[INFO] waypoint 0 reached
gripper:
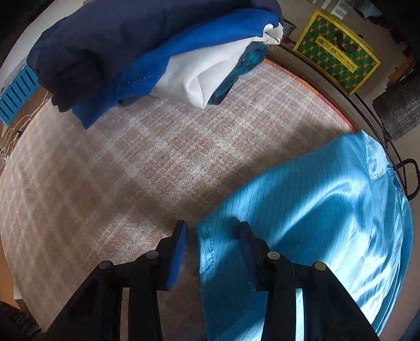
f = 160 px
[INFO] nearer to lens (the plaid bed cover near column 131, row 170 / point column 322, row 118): the plaid bed cover near column 131, row 170
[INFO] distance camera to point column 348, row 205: 114 millimetres
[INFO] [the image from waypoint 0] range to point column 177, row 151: 150 millimetres
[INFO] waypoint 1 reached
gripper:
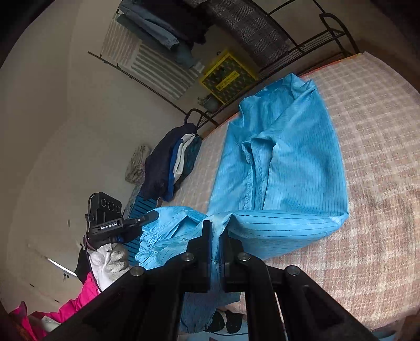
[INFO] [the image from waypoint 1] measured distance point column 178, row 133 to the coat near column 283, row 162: 594 millimetres
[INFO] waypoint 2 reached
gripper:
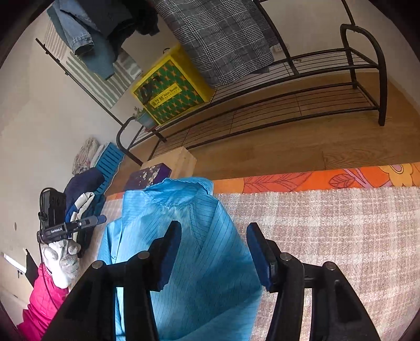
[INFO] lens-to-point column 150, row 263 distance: 73 millimetres
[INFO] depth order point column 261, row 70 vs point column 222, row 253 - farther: point column 261, row 70
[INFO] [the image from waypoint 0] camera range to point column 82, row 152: 140 millimetres
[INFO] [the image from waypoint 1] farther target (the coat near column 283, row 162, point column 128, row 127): point column 128, row 127
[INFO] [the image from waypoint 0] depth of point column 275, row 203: 118 millimetres
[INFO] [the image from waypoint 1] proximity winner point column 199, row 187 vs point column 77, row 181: point column 199, row 187
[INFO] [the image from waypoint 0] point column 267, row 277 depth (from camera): 65 millimetres
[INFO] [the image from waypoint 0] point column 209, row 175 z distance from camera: 146 millimetres
